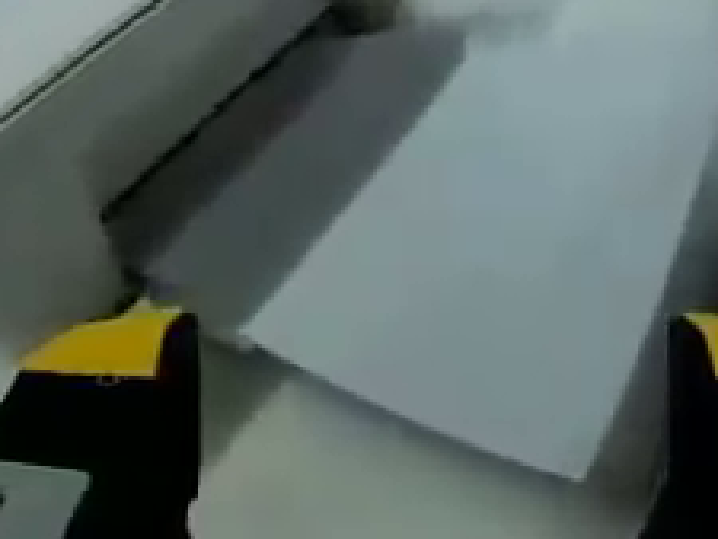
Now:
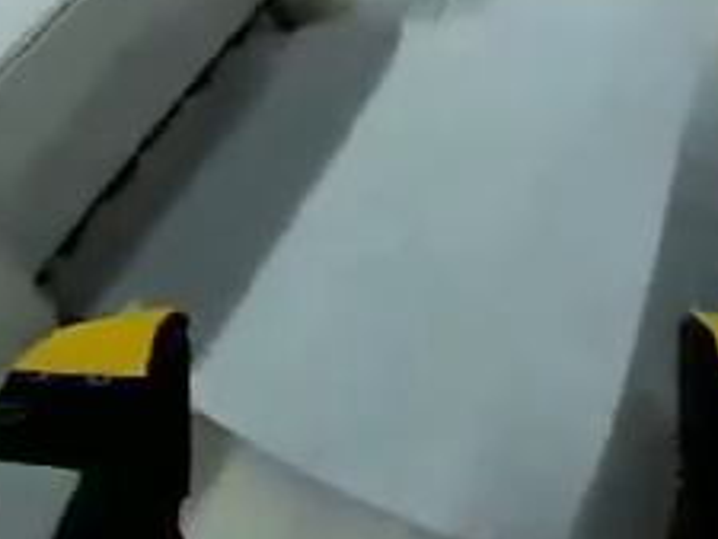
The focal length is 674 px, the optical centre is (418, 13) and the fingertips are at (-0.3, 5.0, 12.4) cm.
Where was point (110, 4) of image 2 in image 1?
[202, 0]
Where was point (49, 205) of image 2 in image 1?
[114, 166]
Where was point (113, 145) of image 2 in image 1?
[180, 118]
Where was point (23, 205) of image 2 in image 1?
[92, 166]
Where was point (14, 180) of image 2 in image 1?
[84, 147]
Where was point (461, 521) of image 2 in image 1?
[498, 435]
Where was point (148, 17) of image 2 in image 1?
[232, 14]
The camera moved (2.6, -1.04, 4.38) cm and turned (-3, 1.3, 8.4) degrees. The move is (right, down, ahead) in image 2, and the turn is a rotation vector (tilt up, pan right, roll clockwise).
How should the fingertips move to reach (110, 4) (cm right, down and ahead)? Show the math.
In image 1: (202, 0)
Lens distortion: too large to triangulate
Depth by eye ≈ 25.1 cm
Right of the camera ≈ -12.4 cm
Down from the camera ≈ -0.4 cm
Offset = (right, down, depth) - fingertips = (-12.4, -0.4, 25.1) - (-0.3, 5.0, 12.4) = (-12.1, -5.4, 12.7) cm
Would closing now pinch that exact spot? no
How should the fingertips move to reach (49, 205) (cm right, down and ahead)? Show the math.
In image 1: (114, 166)
Lens distortion: too large to triangulate
Depth by eye ≈ 29.1 cm
Right of the camera ≈ -18.5 cm
Down from the camera ≈ 9.6 cm
Offset = (right, down, depth) - fingertips = (-18.5, 9.6, 29.1) - (-0.3, 5.0, 12.4) = (-18.2, 4.6, 16.7) cm
Would closing now pinch that exact spot? no
